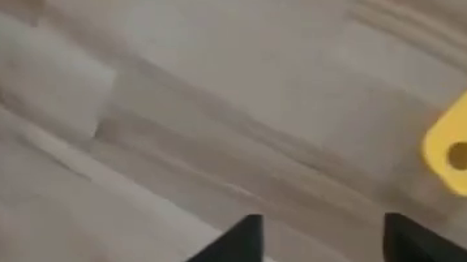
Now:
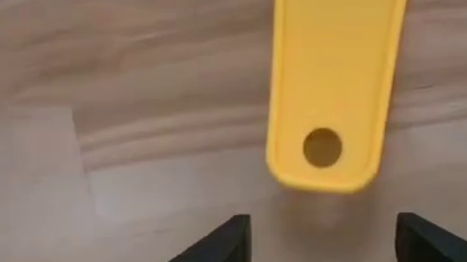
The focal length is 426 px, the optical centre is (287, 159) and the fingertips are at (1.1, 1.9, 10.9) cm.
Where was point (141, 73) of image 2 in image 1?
out of view
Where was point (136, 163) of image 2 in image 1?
[385, 33]
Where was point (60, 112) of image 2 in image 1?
out of view
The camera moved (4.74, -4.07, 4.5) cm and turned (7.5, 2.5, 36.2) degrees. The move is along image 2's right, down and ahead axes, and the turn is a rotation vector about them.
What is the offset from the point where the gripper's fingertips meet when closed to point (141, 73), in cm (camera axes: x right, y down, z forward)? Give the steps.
Same point in image 1: out of view, so can't triangulate
Depth by eye ≈ 12.6 cm
Right of the camera = (x − centre x) × depth / focal length = (141 − 287) × 12.6 / 426 = -4.3 cm
Down from the camera = (y − centre y) × depth / focal length = (73 − 159) × 12.6 / 426 = -2.5 cm
Offset = (right, down, depth) − fingertips = (-4.3, -2.5, 12.6) − (1.1, 1.9, 10.9) = (-5.4, -4.4, 1.7) cm
Between the fingers? no
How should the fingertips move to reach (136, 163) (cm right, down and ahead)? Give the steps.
Same point in image 1: (385, 33)
Lens distortion: small
Corrected for the turn = (385, 33) rotated by (-7.5, -2.5, -36.2) degrees = (291, 63)
Shift in x = 291 − 136 = 155 px
Pixels from centre = 291 − 287 = 4 px
Depth = (focal length × move right − pixels from centre × move ahead) / shift = (426 × 4.74 − 4 × 4.5) / 155 = (2019.24 − 18) / 155 = 2001.24 / 155 = 12.9 cm
Right of the camera = (x − centre x) × depth / focal length = (136 − 287) × 12.9 / 426 = -4.6 cm
Down from the camera = (y − centre y) × depth / focal length = (163 − 159) × 12.9 / 426 = 0.1 cm
Offset = (right, down, depth) − fingertips = (-4.6, 0.1, 12.9) − (1.1, 1.9, 10.9) = (-5.7, -1.8, 2.0) cm
Between the fingers? no
